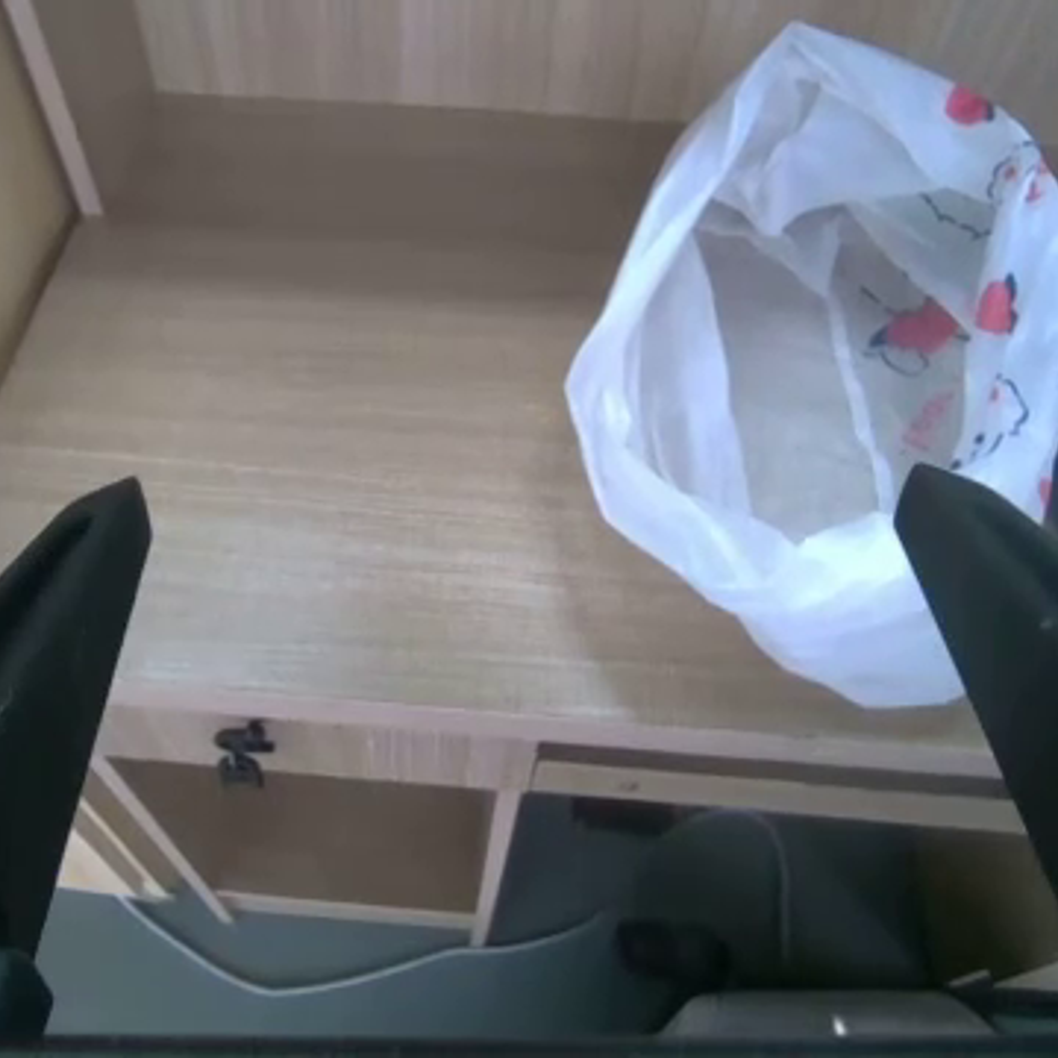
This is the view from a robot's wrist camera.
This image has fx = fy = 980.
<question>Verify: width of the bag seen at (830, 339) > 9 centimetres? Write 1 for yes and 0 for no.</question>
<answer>1</answer>
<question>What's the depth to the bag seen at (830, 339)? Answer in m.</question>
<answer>0.575 metres.</answer>
